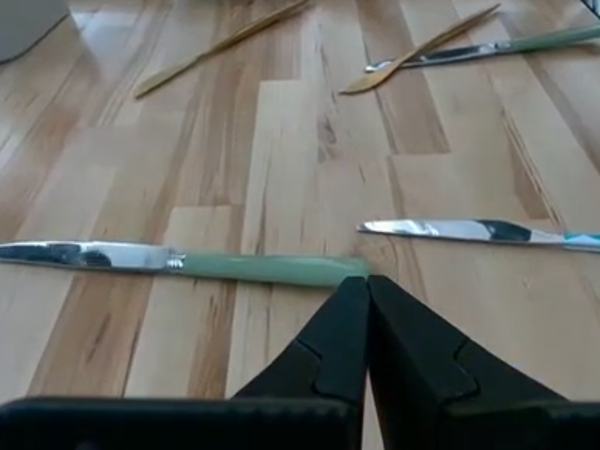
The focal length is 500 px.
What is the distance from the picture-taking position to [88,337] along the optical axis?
244mm

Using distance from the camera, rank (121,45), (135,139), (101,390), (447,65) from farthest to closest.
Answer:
1. (121,45)
2. (447,65)
3. (135,139)
4. (101,390)

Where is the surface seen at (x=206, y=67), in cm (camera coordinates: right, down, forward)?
(-7.8, -13.3, 42.3)

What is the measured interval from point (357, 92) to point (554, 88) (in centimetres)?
15.1

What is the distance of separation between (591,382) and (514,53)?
0.987 ft

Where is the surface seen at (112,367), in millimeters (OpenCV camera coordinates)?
(-85, 64, 232)

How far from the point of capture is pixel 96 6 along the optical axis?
52.3cm

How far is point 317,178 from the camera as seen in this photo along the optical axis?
12.43 inches

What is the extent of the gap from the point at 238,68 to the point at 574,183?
0.890ft

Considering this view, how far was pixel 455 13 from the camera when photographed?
1.549ft

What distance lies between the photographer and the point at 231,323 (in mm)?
245

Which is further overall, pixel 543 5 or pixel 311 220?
pixel 543 5

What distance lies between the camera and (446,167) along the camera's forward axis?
0.315 m

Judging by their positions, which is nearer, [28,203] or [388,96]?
[28,203]

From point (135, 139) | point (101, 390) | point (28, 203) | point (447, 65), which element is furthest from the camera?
point (447, 65)

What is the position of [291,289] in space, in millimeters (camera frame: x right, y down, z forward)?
(-4, 33, 256)

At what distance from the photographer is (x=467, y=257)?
0.865ft

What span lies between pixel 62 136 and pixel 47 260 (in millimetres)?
123

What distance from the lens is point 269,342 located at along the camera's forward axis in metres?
0.236

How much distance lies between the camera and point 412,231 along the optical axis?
27.7cm

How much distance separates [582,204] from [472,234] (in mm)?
73

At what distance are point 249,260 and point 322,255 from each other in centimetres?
3.9

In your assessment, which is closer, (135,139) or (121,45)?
(135,139)
